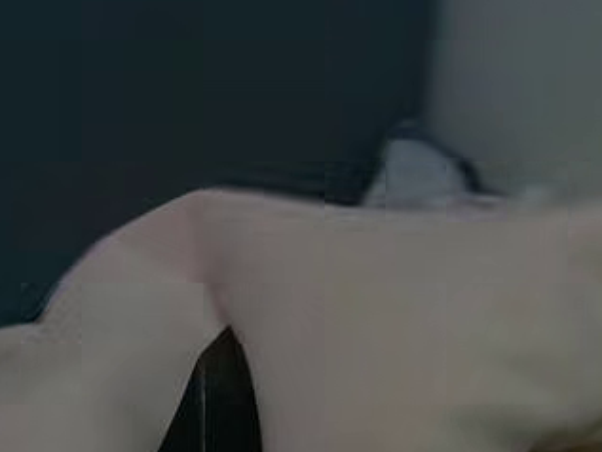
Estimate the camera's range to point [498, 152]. 100.3 cm.
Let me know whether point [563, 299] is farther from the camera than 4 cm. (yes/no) Yes.
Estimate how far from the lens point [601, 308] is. 9.1 cm.
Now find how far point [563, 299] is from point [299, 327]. 3.0 cm.
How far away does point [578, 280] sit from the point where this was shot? 9.0 cm.
